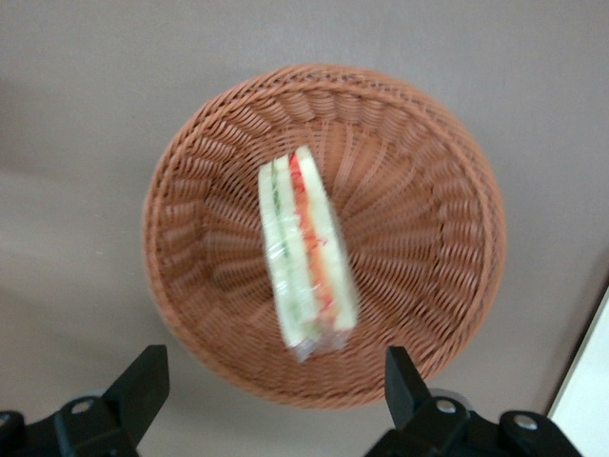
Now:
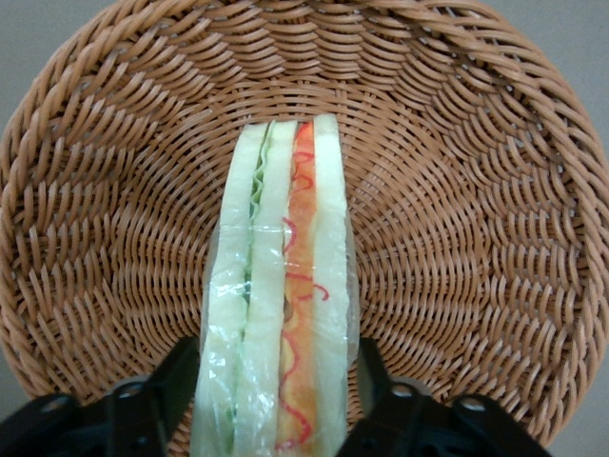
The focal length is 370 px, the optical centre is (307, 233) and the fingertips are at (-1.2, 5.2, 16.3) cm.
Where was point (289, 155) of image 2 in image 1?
[288, 176]
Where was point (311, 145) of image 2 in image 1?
[298, 167]
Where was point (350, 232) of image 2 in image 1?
[331, 208]
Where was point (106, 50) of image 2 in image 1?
[197, 136]
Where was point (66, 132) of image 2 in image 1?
[180, 177]
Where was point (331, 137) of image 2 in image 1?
[308, 160]
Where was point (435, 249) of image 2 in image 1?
[393, 203]
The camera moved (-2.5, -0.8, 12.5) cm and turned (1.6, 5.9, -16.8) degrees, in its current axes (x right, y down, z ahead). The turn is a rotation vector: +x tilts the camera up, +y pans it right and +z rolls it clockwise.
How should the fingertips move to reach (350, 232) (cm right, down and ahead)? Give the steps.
Match in image 1: (331, 208)
Lens distortion: small
Without the rotation = (331, 208) rotated by (-1.6, -5.9, 16.8) degrees = (298, 221)
Shift in x = 298 - 350 = -52 px
Pixels from centre = 298 - 307 = -9 px
Depth = (focal length * move right - pixels from centre * move ahead) / shift = (370 * (-2.5) - (-9) * 12.5) / (-52) = (-925 - (-112.5)) / (-52) = -812.5 / (-52) = 15.6 cm
Right of the camera = (x - centre x) * depth / focal length = (350 - 307) * 15.6 / 370 = 1.8 cm
Down from the camera = (y - centre y) * depth / focal length = (232 - 233) * 15.6 / 370 = 0.0 cm
Offset = (right, down, depth) - fingertips = (1.8, 0.0, 15.6) - (-1.2, 5.2, 16.3) = (3.0, -5.2, -0.7) cm
Between the fingers? no
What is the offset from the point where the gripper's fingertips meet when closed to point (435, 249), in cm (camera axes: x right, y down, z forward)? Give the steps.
Match in image 1: (393, 203)
Lens distortion: small
Without the rotation = (393, 203) rotated by (-1.6, -5.9, 16.8) degrees = (357, 234)
Shift in x = 357 - 435 = -78 px
Pixels from centre = 357 - 307 = 50 px
Depth = (focal length * move right - pixels from centre * move ahead) / shift = (370 * (-2.5) - 50 * 12.5) / (-78) = (-925 - 625) / (-78) = -1550 / (-78) = 19.9 cm
Right of the camera = (x - centre x) * depth / focal length = (435 - 307) * 19.9 / 370 = 6.9 cm
Down from the camera = (y - centre y) * depth / focal length = (249 - 233) * 19.9 / 370 = 0.9 cm
Offset = (right, down, depth) - fingertips = (6.9, 0.9, 19.9) - (-1.2, 5.2, 16.3) = (8.1, -4.3, 3.6) cm
Between the fingers? no
